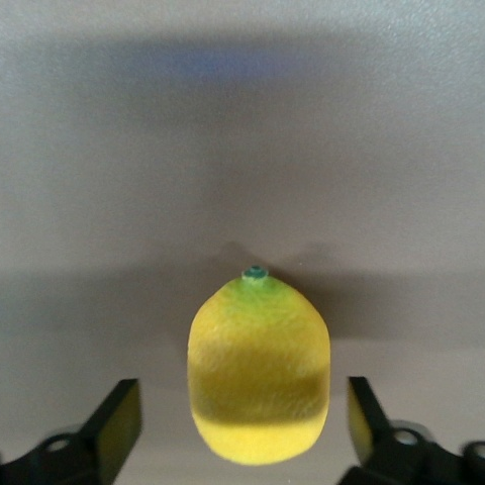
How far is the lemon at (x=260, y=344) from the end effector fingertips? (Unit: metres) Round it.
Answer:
0.04
